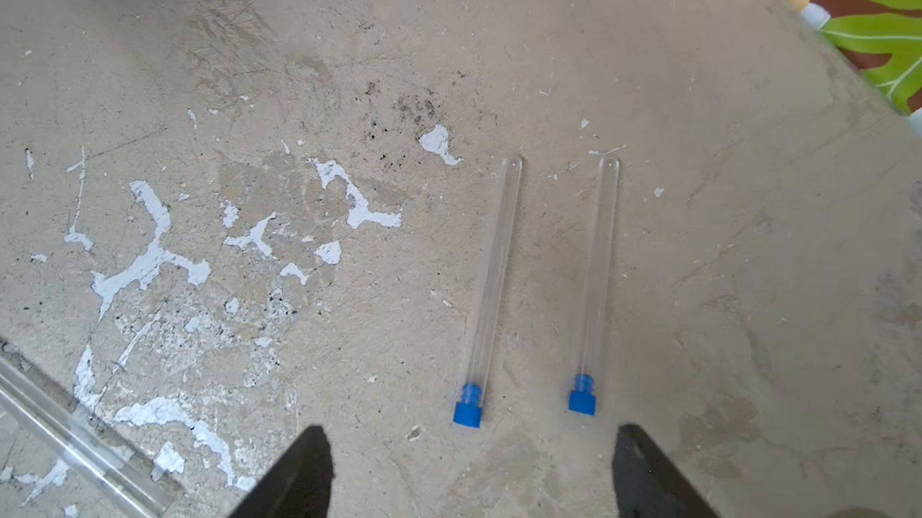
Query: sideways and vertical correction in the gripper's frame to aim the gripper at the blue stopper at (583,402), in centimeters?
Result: 6.5 centimeters right, 13.3 centimeters down
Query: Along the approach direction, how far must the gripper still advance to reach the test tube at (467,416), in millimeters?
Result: 114 millimeters
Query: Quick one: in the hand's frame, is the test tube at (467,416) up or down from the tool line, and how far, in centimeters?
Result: 13.1 centimeters down
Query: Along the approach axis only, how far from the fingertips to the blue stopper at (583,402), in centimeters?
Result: 12.6 centimeters
